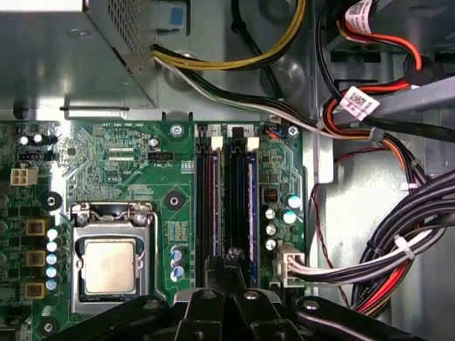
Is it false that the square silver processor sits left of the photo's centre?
No.

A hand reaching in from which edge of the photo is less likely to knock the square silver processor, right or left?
Right.

